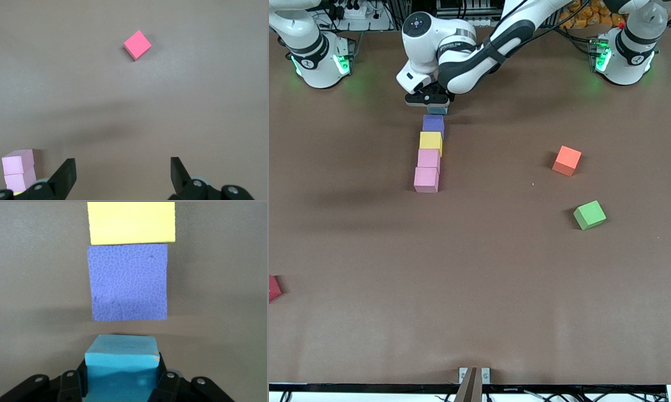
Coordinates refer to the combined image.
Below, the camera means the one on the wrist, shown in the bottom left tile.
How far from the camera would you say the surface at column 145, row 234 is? 12.6 cm.
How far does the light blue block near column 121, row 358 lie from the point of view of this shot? 12.6 cm.
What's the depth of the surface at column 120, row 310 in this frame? 13.5 cm.
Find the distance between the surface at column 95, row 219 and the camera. 12.5 cm.
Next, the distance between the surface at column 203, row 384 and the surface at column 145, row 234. 11.4 cm.
